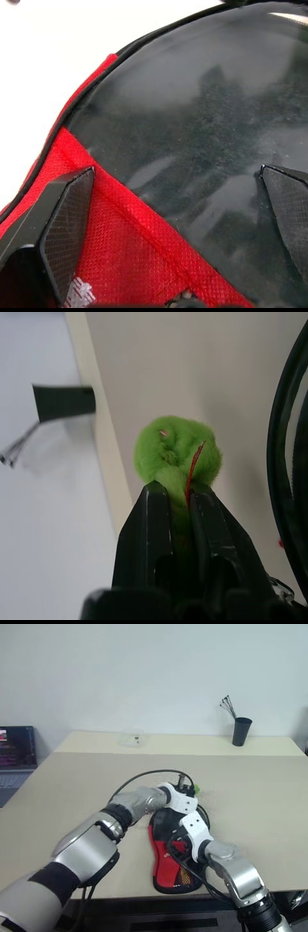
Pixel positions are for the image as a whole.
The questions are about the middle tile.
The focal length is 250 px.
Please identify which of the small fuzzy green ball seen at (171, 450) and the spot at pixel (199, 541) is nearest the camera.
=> The spot at pixel (199, 541)
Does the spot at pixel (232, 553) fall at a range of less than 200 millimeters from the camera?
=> Yes
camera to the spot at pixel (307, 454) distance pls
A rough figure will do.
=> 12 centimeters
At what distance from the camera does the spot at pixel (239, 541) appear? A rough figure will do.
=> 7 centimeters
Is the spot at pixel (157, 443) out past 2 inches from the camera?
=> Yes
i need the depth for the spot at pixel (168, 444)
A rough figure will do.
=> 10 centimeters
